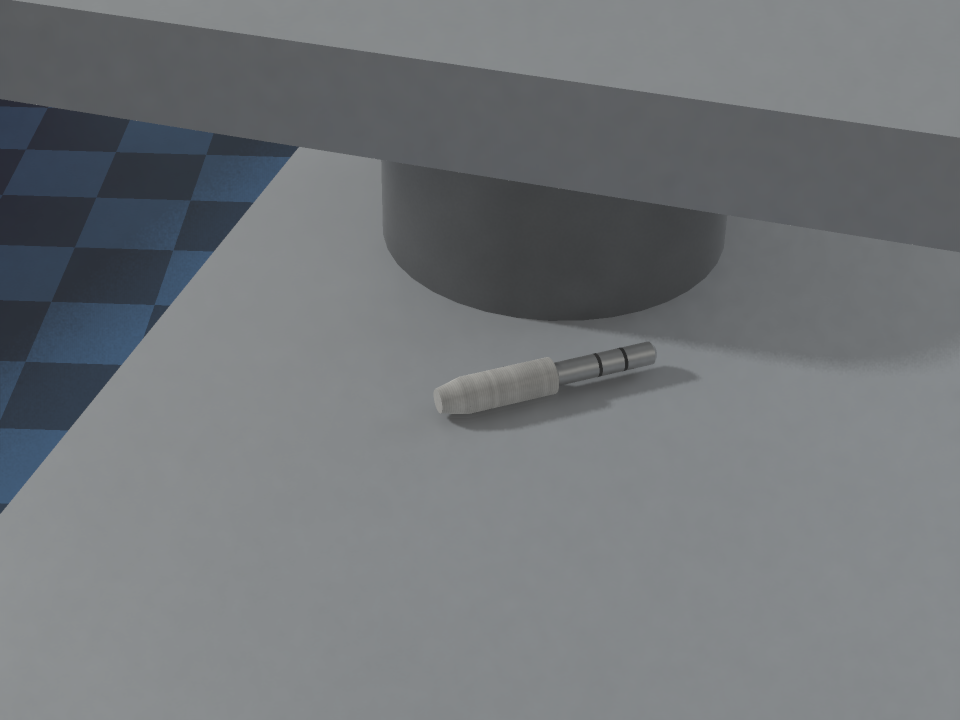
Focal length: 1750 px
Which object has the greater depth, the plug at pixel [535, 379] or the surface at [416, 23]?
Answer:
the plug at pixel [535, 379]
If you measured straight from the surface at [34, 162] to the plug at pixel [535, 379] with a ruler, what would you get?
Answer:
approx. 227mm
am i right that the surface at [34, 162] is further from camera than the surface at [416, 518]
Answer yes or no.
Answer:
yes
Depth estimate for the surface at [769, 283], please.
Answer:
approx. 510mm
Give the depth of the surface at [726, 34] relative to the camera.
Answer:
approx. 221mm
How far into the scene is the surface at [288, 1], counting from the camera?
Answer:
approx. 228mm
How far off is the surface at [846, 508] from whoever took this picture?
Answer:
approx. 428mm
